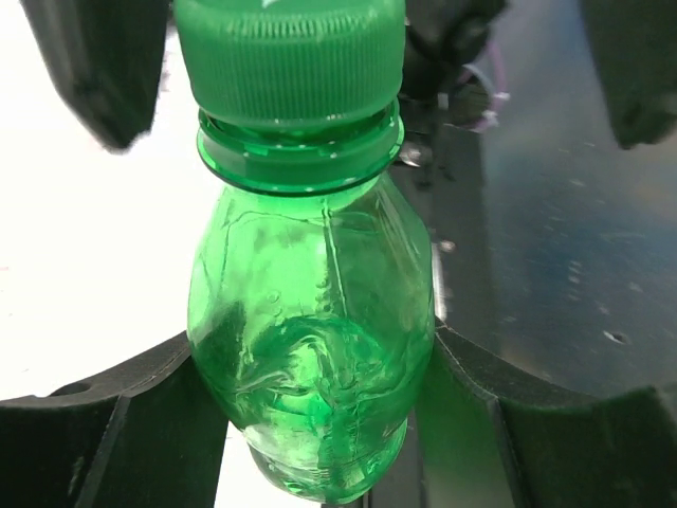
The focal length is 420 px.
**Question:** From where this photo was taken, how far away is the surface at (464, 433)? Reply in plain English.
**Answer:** Judging by eye, the surface at (464, 433) is 3.0 inches from the camera.

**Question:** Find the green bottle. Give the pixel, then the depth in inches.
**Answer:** (312, 359), 3.1 inches

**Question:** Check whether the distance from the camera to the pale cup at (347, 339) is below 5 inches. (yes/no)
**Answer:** This photo doesn't show any pale cup.

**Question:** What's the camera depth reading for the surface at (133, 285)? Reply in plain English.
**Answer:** Looking through the camera, the surface at (133, 285) is about 12.3 inches away.

